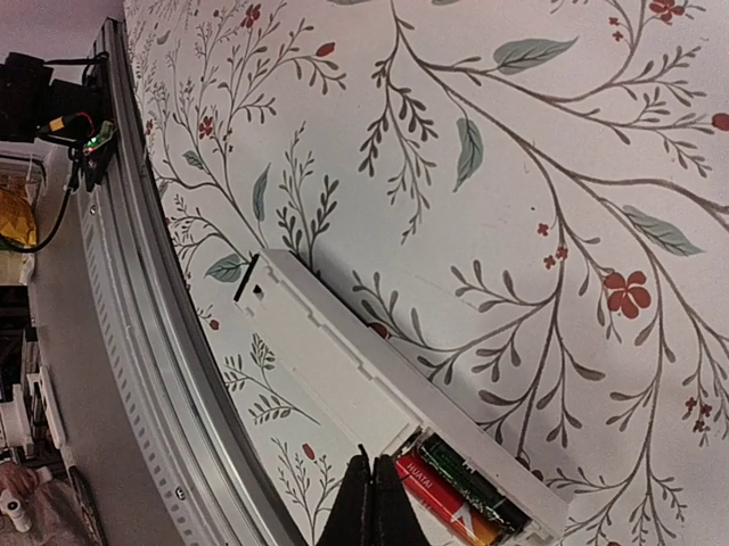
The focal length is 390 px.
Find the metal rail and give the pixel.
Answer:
(137, 341)

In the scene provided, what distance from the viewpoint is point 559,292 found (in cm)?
11.2

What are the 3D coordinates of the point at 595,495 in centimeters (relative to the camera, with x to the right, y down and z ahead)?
(7.7, 7.6, 10.0)

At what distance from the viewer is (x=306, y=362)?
13.8 centimetres

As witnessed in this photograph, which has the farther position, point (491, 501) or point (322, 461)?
point (322, 461)

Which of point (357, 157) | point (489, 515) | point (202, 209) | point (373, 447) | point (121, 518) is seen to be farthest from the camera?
point (121, 518)

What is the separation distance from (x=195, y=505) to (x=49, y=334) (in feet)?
1.472

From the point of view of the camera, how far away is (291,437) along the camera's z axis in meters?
0.172

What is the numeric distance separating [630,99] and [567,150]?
0.029 metres

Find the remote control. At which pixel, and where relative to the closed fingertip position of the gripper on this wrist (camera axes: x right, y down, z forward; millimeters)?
[342, 364], offset (-9, -21, 35)

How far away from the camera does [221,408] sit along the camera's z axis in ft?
0.689

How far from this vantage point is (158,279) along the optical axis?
0.241 metres

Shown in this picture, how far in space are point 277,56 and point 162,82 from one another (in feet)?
0.470

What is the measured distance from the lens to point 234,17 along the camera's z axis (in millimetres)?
210

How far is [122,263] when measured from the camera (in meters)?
0.277

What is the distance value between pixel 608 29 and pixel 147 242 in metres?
0.296

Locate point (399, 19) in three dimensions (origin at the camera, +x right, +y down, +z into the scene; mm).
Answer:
(14, -109, 144)

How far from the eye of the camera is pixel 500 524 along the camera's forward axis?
9.7 cm

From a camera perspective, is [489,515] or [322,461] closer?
[489,515]
